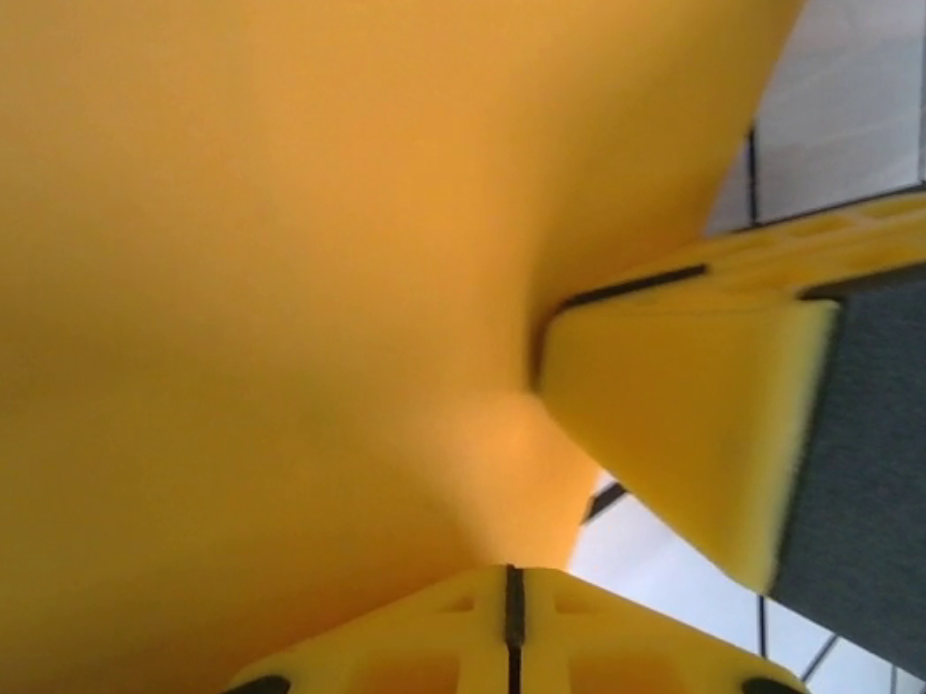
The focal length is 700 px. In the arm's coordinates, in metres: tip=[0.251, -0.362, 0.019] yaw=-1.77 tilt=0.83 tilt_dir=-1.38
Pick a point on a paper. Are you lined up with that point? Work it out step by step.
Paper: at (262, 237)
Going straight down, the gripper lands at: (472, 578)
Error right in the image ~ -0.028 m
Error up in the image ~ 0.049 m
Image right, in the arm's axes = (cos(yaw), sin(yaw)) = (cos(-1.77), sin(-1.77)) = (-0.198, -0.980)
Image up, in the arm's axes = (-sin(yaw), cos(yaw)) = (0.980, -0.198)
Move = error right * image right + error up * image up = -0.028 * (-0.198, -0.980) + 0.049 * (0.980, -0.198) = (0.054, 0.018) m
Goal = tip + move = (0.251, -0.362) + (0.054, 0.018) = (0.305, -0.344) m
Distance to move = sqrt(0.054**2 + 0.018**2) = 0.057 m
Lined up (within 0.02 m)? 0.057 >= 0.02, so no
